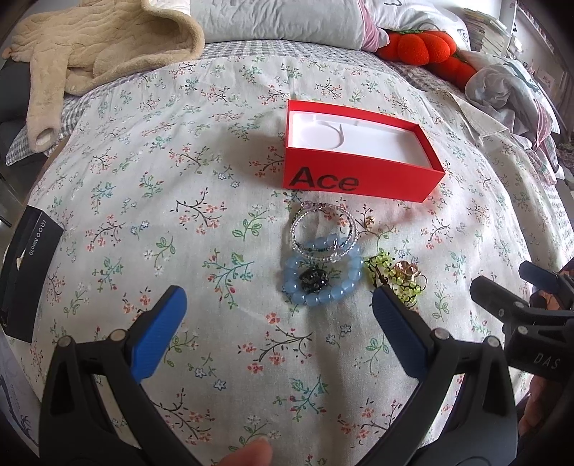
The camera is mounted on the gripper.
the spot at pixel <320, 331> distance from viewpoint: 16.4 centimeters
measured distance the spot at pixel <229, 84> to the spot at pixel <91, 282>: 40.4 centimeters
distance from camera to the spot at pixel <244, 311>: 17.1 centimeters
depth difference (the spot at pixel <91, 282> farther than the spot at pixel <173, 360>): 2.6 centimeters
farther from camera (the spot at pixel <299, 129> vs the spot at pixel <405, 317>): The spot at pixel <299, 129>
the spot at pixel <229, 84> depth value: 36.3 centimeters
true distance the spot at pixel <244, 311> to the spot at pixel <405, 317>: 12.9 centimeters
